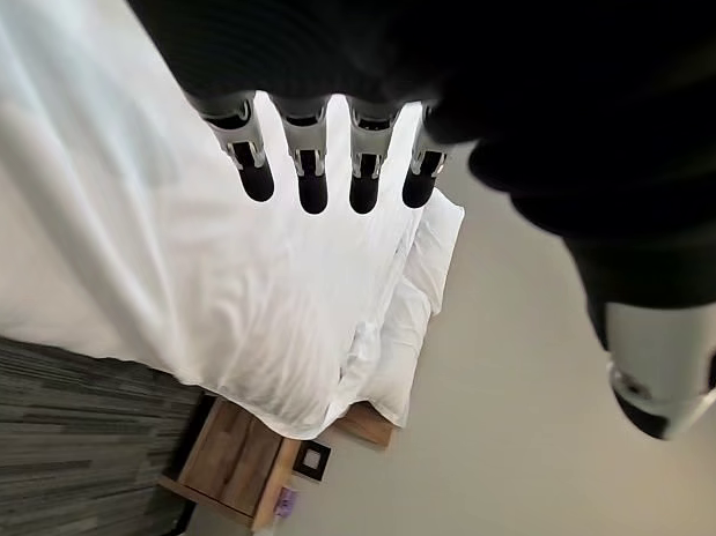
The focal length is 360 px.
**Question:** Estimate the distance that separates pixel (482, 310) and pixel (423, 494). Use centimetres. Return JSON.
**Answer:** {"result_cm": 87.6}

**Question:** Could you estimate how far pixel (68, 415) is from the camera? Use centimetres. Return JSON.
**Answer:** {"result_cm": 89.5}

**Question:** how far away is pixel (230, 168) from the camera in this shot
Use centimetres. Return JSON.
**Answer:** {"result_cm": 33.0}

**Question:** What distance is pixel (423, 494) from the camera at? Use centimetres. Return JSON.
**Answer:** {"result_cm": 145.3}

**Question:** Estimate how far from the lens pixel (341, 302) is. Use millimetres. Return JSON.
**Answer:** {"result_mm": 766}

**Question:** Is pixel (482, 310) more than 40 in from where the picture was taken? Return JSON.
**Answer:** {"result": true}

